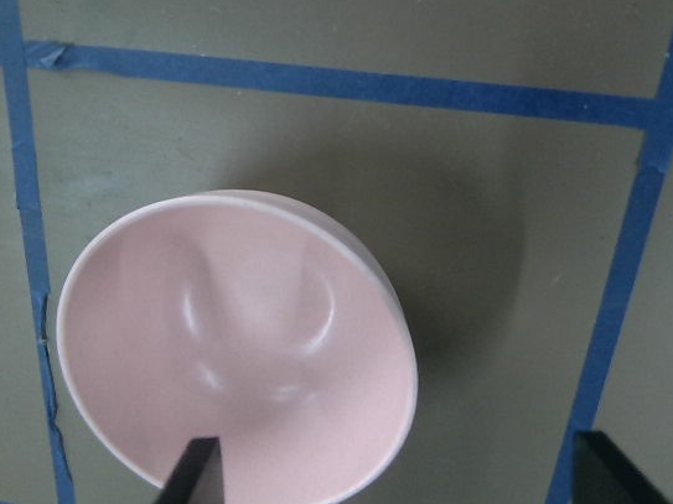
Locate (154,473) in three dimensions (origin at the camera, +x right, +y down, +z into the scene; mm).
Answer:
(-65, 80, 209)

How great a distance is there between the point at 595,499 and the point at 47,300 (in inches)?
8.92

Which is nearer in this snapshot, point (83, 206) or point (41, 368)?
point (83, 206)

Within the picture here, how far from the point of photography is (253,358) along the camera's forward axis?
24.1cm

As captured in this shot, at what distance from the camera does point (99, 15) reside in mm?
204

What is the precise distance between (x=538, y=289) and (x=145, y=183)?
0.156 meters

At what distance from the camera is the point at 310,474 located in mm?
210

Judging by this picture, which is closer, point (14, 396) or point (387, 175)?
point (387, 175)

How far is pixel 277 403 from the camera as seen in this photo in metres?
0.238

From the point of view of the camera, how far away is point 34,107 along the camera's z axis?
221 millimetres

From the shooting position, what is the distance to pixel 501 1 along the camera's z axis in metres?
0.181

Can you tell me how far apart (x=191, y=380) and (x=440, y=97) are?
0.478 ft

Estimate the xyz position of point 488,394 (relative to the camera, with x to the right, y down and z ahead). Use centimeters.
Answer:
(6.3, 5.9, 23.6)

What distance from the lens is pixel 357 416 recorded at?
210 millimetres

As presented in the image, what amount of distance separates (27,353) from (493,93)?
0.762 ft

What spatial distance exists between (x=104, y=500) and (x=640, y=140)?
294 mm

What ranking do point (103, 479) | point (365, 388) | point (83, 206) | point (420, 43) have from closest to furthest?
1. point (420, 43)
2. point (365, 388)
3. point (83, 206)
4. point (103, 479)

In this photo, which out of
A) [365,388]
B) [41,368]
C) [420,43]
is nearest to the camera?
[420,43]

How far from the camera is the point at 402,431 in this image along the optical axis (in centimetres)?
18.3

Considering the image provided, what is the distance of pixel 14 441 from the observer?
29.1cm

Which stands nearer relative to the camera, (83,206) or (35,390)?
(83,206)

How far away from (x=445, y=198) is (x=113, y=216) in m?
0.133

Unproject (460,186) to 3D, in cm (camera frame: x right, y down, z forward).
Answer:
(4.5, -2.4, 20.5)
